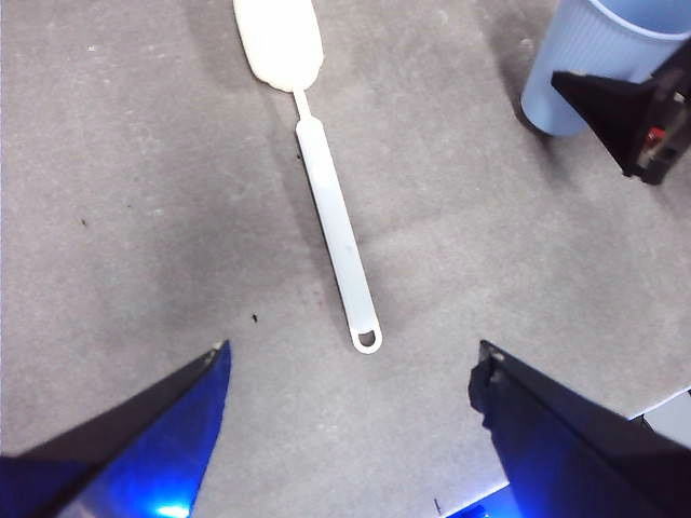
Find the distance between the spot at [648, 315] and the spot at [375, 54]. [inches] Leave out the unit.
11.4
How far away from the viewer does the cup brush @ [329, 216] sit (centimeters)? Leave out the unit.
33.1
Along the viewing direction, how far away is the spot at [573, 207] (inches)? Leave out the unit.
15.0
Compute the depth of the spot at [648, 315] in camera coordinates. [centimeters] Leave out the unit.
36.2
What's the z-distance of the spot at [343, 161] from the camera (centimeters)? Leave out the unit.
36.1
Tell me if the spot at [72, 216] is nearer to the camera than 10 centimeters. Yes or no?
no
